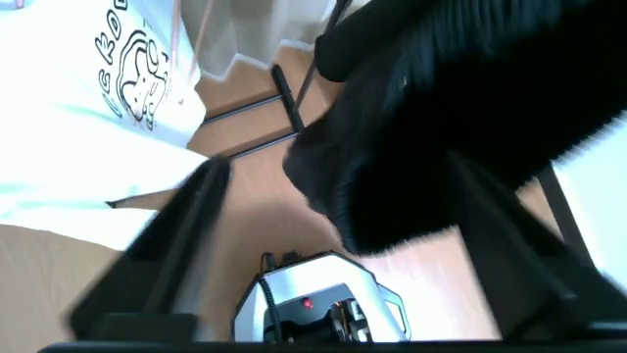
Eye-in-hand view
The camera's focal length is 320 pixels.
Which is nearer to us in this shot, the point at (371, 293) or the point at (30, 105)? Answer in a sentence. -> Between the point at (371, 293) and the point at (30, 105), the one that comes first in depth is the point at (30, 105).
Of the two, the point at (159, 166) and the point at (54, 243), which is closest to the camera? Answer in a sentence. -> For the point at (159, 166) versus the point at (54, 243), closer to the camera is the point at (159, 166).
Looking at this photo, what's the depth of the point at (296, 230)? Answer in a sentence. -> The distance from the camera to the point at (296, 230) comes out to 1216 millimeters.
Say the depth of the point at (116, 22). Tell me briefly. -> The depth of the point at (116, 22) is 399 millimeters.
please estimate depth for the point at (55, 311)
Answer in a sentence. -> The distance from the camera to the point at (55, 311) comes out to 1054 millimeters.
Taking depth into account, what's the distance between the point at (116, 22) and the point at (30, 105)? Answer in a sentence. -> The distance from the point at (116, 22) to the point at (30, 105) is 211 millimeters.
